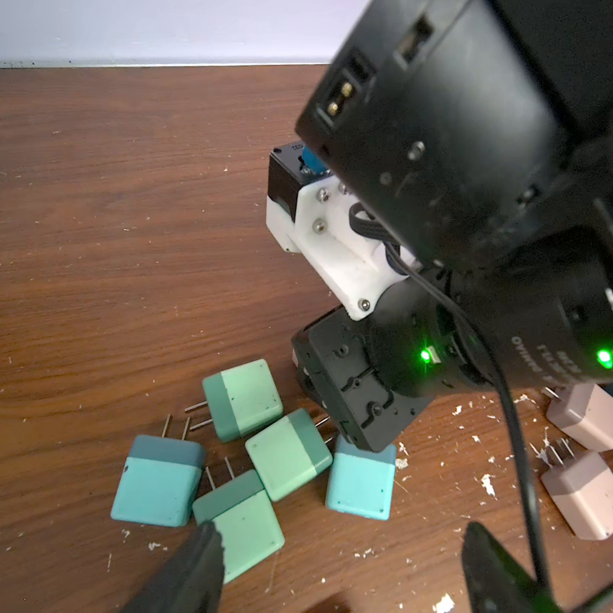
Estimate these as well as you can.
How far forward is the mint plug at (244, 522), measured from the fingertips along where the gripper points? I need it in cm. Tell me briefly. -> About 7.1 centimetres.
Estimate the left/right move needed to align the gripper with the mint plug at (244, 522). I need it in cm. Tell me briefly. -> That's 5.4 centimetres to the left.
